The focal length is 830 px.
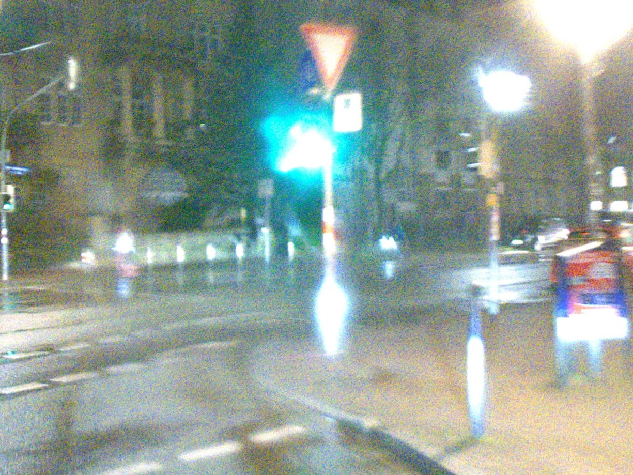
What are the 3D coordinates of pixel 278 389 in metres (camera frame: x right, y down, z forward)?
(-0.38, 1.43, 8.21)

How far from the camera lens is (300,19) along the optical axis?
10078 mm

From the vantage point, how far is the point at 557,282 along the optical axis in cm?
777

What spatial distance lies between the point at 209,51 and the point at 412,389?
40.6m

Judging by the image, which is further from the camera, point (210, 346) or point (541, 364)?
point (210, 346)

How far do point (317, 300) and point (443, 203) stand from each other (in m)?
54.4

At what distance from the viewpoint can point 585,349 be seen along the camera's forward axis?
307 inches

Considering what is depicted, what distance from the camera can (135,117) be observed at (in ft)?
131

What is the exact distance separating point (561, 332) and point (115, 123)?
120 ft

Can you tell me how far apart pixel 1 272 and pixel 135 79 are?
595 inches

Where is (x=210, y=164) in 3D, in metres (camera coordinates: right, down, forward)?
(-4.98, -3.26, 38.72)

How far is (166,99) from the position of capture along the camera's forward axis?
144 ft

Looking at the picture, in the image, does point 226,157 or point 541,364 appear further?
point 226,157

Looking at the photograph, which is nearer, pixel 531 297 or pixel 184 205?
pixel 531 297

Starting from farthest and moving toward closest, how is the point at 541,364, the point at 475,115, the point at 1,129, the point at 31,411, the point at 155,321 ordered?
the point at 475,115 > the point at 1,129 > the point at 155,321 > the point at 541,364 > the point at 31,411

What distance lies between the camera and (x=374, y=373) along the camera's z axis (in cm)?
892

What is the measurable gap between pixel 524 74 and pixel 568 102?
8685 mm

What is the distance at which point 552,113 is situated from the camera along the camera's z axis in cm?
5086

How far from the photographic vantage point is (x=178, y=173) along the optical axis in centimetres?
4187

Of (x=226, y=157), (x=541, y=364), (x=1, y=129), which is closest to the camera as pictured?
(x=541, y=364)

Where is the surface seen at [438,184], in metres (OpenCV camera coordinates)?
(9.28, -3.84, 64.10)

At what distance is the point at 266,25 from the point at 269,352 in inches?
155

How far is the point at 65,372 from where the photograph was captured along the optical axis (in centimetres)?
921
